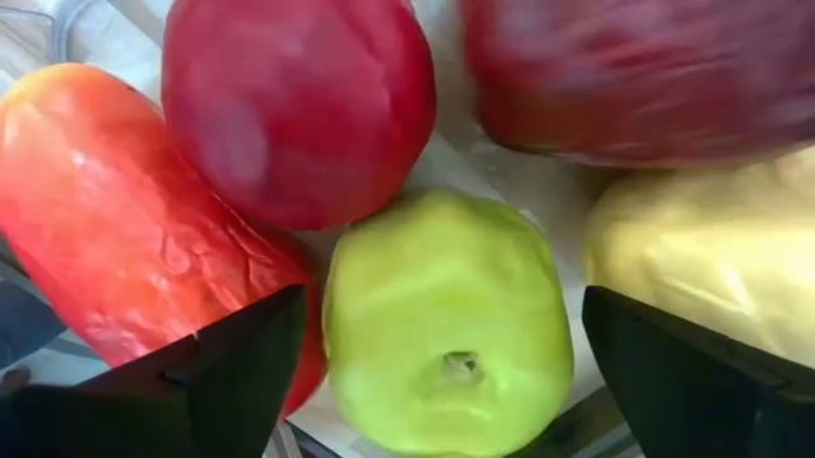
[request] Is the list [the green apple at (448, 342), the dark red apple at (298, 93)] already sorted by image x from smallest to largest, with x growing rightward?
[reply] no
[request] If you widened the canvas to add room next to the dark red apple at (298, 93) on the side away from the green apple at (448, 342), which edge would you extend, left or right?
[reply] left
[request] If you scatter-plot the objects' pixel coordinates on matplotlib's default y-up axes without inverting them, which of the dark red apple at (298, 93) or the green apple at (448, 342) is plotted lower?
[reply] the dark red apple
